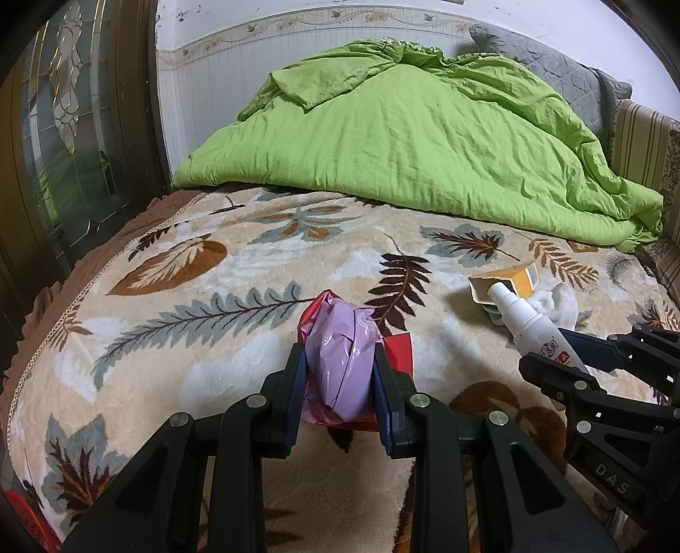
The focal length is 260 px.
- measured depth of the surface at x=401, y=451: 64 mm
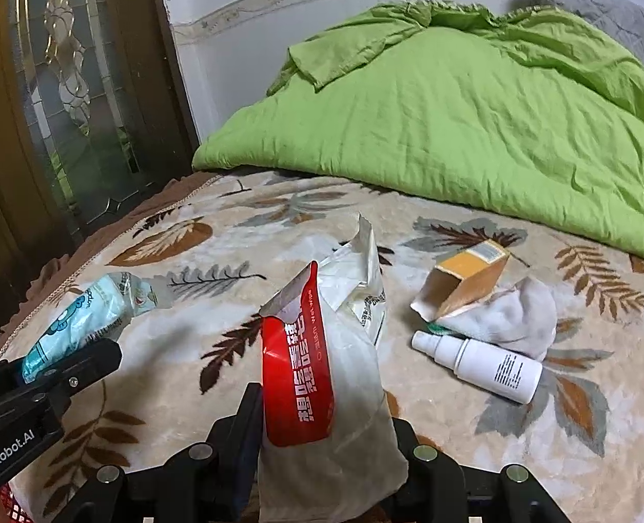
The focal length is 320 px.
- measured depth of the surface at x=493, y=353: 181 mm
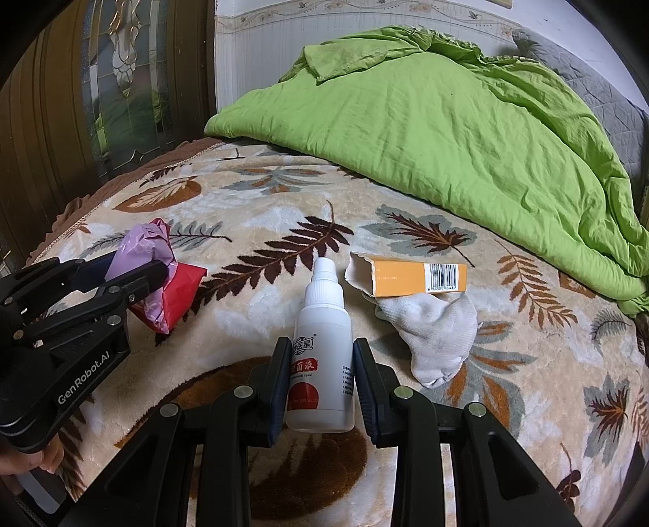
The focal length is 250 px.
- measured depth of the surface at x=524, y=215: 301 mm
